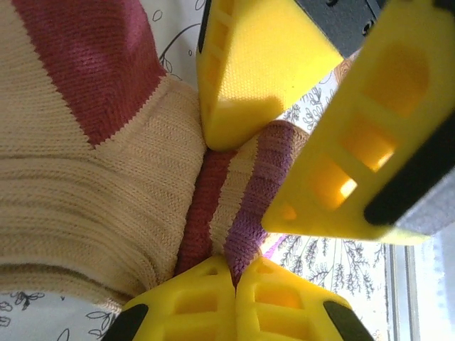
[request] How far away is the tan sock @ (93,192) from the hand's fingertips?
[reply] I'd put it at 5.2 cm.
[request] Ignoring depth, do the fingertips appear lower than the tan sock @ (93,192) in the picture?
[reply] Yes.
